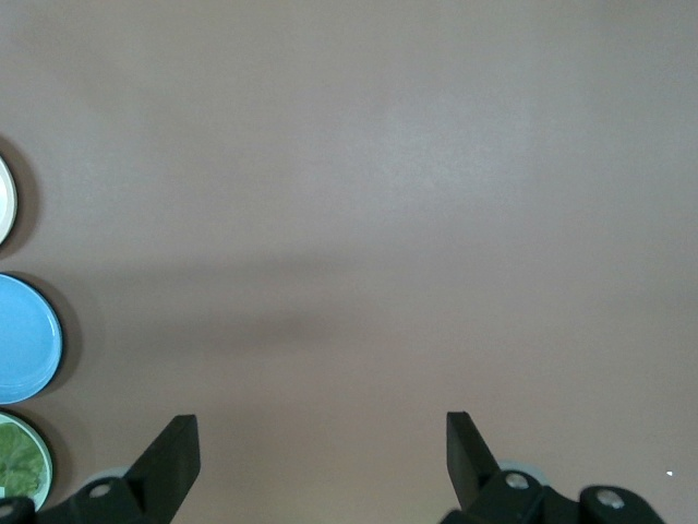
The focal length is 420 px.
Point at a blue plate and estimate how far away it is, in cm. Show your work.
Position in the image: (29, 328)
Opposite edges: (31, 287), (31, 395)
Span in pixels = 395 - 287 = 108 px
Actual span ≈ 16.2 cm
Depth = focal length · actual span / span in pixels = 420 · 16.2 / 108 = 63.0 cm
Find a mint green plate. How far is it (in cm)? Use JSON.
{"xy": [25, 457], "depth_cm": 63.8}
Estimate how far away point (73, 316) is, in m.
0.628
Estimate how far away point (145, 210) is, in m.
0.605
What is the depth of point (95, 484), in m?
0.105
